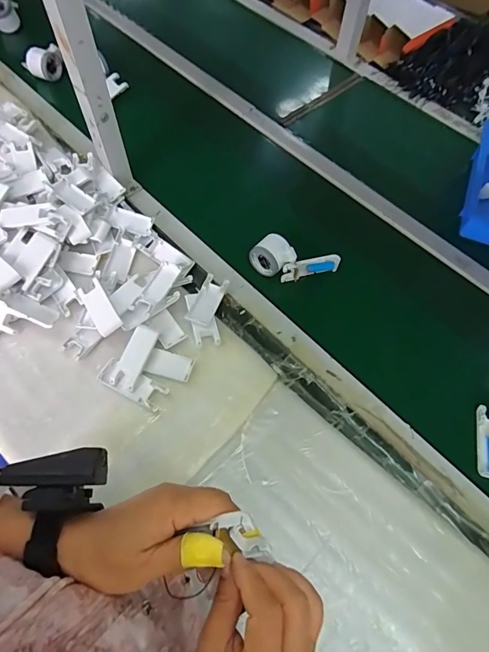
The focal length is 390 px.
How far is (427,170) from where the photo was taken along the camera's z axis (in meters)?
0.914

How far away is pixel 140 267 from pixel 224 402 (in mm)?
281

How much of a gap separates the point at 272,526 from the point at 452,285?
526mm

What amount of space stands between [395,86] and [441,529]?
0.970m

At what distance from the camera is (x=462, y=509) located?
1.744ft

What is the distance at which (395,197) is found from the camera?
91.8cm

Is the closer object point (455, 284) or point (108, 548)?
point (108, 548)

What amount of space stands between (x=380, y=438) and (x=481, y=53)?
105.3 cm

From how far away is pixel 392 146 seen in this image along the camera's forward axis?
0.936 meters

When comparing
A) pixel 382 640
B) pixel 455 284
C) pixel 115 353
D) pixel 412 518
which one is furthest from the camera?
pixel 455 284

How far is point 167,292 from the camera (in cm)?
63.8

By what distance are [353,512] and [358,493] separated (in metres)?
0.026

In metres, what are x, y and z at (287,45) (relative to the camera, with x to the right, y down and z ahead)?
(0.118, -0.769, 1.074)

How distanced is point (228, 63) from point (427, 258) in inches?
32.80

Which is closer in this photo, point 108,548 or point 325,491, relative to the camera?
point 108,548

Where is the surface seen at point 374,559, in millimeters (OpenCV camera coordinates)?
(165, 296, 498)

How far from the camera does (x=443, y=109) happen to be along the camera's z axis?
937 millimetres

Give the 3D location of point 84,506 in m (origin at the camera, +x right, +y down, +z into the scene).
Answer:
(-0.126, 0.142, 0.308)

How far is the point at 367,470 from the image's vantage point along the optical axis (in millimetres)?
549

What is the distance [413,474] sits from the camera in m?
0.551

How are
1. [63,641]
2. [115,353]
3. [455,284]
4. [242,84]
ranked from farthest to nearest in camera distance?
[242,84] → [455,284] → [115,353] → [63,641]

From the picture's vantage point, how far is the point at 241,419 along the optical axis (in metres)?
0.574

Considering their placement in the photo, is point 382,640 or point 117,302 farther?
point 117,302
